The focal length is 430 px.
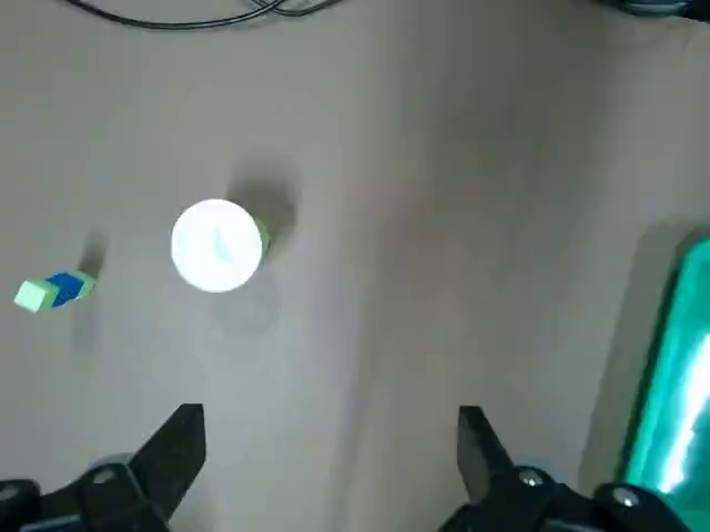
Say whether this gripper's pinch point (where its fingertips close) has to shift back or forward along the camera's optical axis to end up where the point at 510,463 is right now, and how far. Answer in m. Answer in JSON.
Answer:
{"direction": "back", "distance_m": 0.050}

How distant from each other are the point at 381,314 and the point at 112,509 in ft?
1.218

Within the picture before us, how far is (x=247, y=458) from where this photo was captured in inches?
18.13

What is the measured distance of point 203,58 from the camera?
1.353 ft

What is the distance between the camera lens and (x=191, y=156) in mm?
424

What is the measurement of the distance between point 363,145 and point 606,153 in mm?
245

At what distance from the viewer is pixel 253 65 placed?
0.414 meters

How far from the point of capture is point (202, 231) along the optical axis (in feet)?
1.122

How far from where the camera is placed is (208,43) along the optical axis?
16.17 inches

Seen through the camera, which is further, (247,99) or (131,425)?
(131,425)

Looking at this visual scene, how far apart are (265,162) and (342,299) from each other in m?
0.157

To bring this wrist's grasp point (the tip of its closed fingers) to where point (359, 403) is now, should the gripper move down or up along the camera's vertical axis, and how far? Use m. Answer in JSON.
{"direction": "down", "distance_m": 0.089}

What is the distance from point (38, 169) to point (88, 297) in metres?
0.135

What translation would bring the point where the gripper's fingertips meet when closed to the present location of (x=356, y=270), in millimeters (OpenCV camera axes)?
(8, -52, 284)

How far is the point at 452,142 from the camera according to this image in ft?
1.399

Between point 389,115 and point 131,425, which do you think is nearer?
point 389,115

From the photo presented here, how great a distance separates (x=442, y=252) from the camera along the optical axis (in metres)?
0.439

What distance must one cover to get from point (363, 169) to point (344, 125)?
0.046 meters

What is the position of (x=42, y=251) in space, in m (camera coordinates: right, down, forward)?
(-0.317, -0.021, 0.430)

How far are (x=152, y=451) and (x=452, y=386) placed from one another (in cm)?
38.7

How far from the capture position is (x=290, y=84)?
1.369ft

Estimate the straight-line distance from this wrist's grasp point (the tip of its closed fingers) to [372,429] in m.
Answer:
0.327

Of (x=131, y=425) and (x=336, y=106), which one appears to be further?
(x=131, y=425)

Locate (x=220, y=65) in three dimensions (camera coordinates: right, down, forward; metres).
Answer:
(-0.132, -0.200, 0.414)

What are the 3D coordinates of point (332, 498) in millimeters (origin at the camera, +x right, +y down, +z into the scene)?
(-27, 248, 468)
